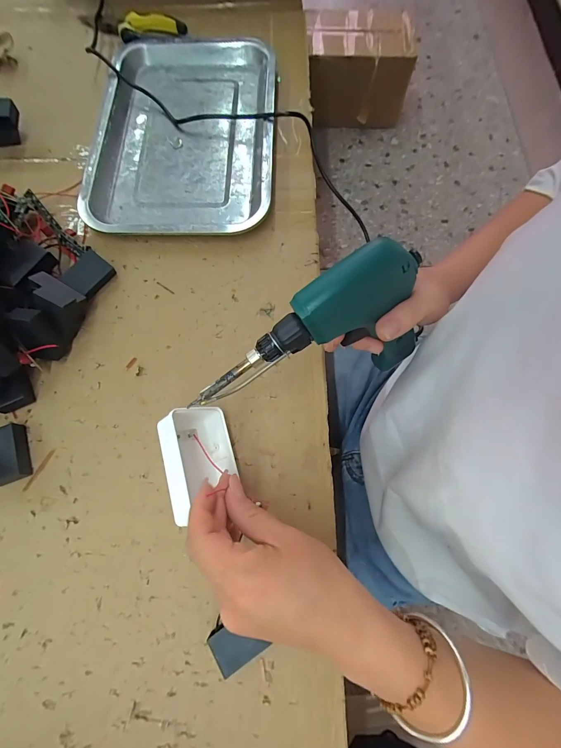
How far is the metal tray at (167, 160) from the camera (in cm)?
38.9
